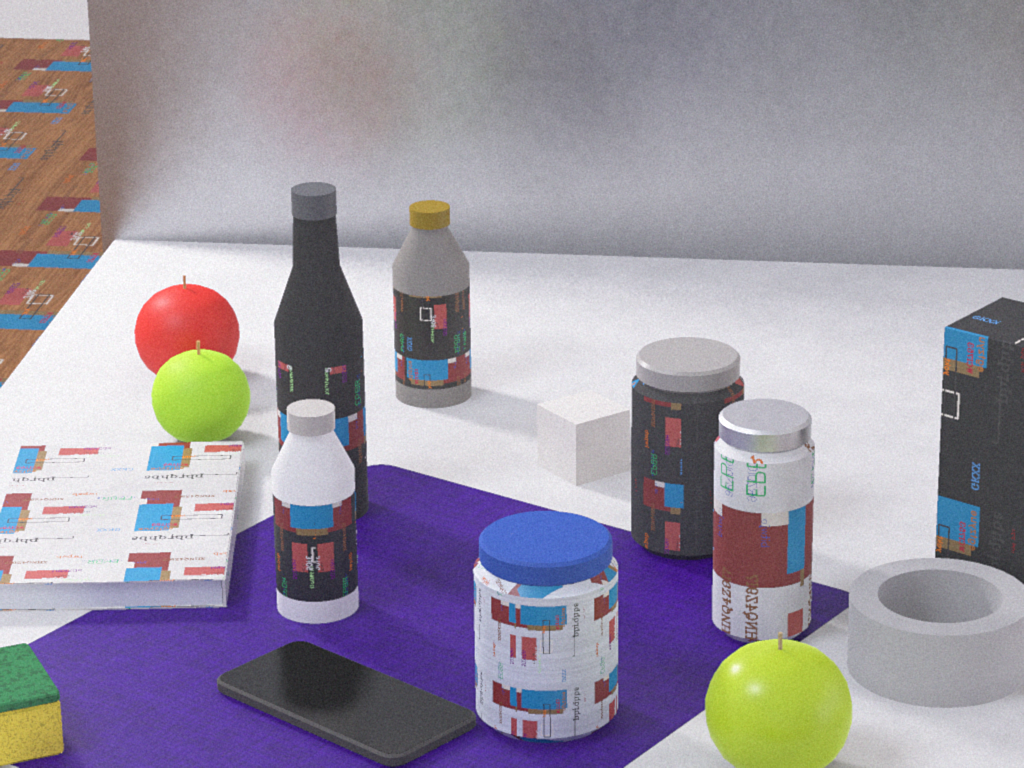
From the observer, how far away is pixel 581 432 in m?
2.199

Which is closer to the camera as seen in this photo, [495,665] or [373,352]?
[495,665]

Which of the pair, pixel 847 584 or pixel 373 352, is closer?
pixel 847 584

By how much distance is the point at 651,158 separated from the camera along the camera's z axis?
2627 millimetres

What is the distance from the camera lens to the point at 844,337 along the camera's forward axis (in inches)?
97.55

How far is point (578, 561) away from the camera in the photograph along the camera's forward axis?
1819mm

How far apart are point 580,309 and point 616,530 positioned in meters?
0.434

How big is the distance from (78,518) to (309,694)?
0.958 feet

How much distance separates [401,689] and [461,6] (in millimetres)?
853

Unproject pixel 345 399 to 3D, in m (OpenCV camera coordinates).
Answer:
(-0.112, 0.010, 2.124)

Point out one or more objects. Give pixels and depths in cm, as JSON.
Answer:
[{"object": "jar", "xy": [678, 442], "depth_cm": 205.7}]

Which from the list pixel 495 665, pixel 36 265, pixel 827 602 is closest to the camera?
pixel 495 665

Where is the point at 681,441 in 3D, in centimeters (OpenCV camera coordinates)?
(11.0, 3.7, 205.7)

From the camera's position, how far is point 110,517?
2.121 metres

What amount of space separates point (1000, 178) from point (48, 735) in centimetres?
107.3

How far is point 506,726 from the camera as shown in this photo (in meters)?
1.857

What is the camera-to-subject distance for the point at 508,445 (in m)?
2.282

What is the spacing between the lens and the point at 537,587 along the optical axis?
5.974 feet
